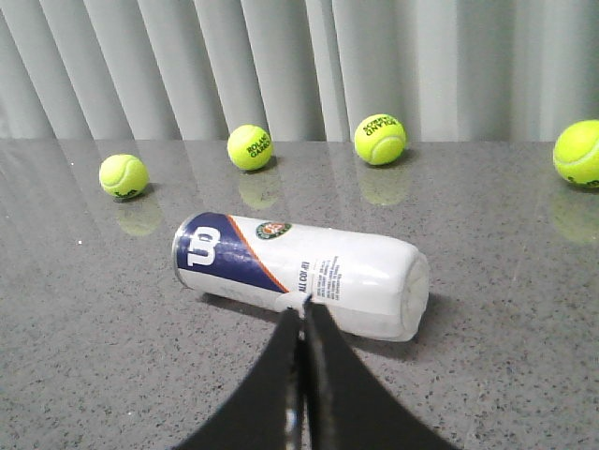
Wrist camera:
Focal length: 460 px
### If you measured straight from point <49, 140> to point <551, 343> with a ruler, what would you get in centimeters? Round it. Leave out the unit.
116

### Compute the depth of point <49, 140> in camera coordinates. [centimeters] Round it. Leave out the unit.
113

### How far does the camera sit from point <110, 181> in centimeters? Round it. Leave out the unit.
67

